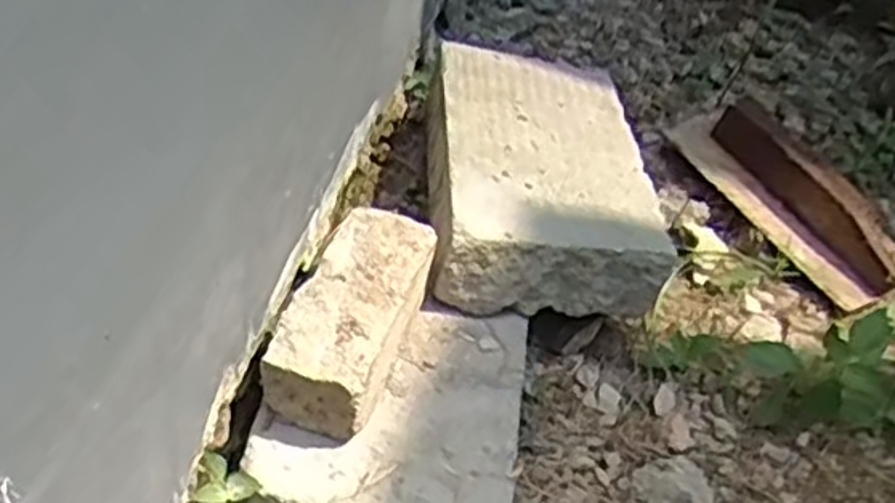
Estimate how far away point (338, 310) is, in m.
0.707
